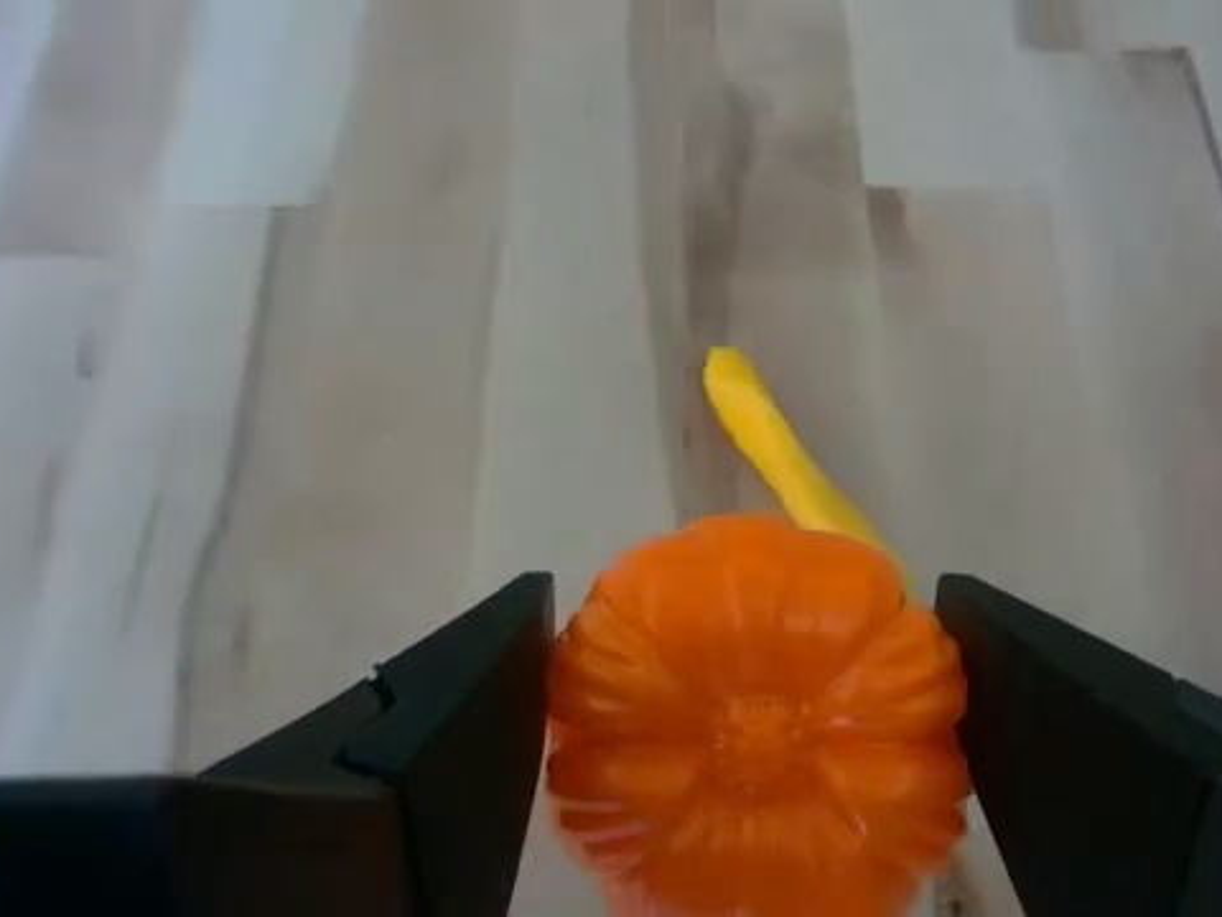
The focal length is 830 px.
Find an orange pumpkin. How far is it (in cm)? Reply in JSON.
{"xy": [752, 686], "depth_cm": 9.0}
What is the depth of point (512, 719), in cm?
8.3
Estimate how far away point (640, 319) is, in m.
0.189
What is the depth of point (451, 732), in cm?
6.7
